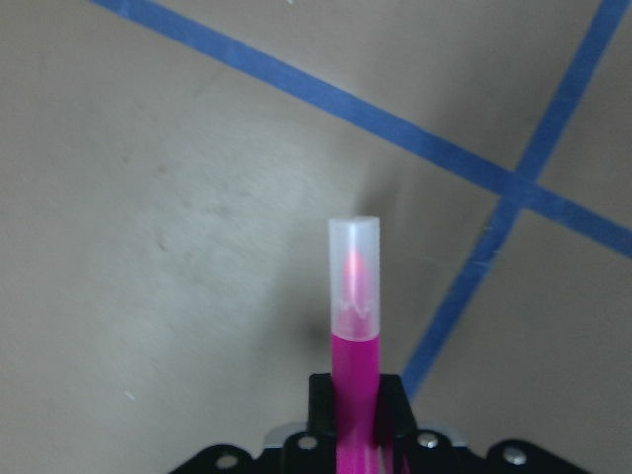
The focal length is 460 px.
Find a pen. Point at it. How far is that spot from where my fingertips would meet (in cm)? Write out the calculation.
Where the fingertips would meet: pixel (353, 402), depth ≈ 16.0 cm
Pen: pixel (354, 237), depth ≈ 13.8 cm
Forward = object depth - fingertip depth = 13.8 - 16.0 = -2.2 cm
Right of the fingertips ≈ -0.2 cm
Down from the fingertips ≈ -5.8 cm
Distance = √(forward² + right² + down²) = √((-2.2)² + (-0.2)² + (-5.8)²) = 6.2 cm
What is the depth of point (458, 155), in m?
0.180
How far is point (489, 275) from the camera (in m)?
0.187
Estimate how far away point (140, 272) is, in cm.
19.2
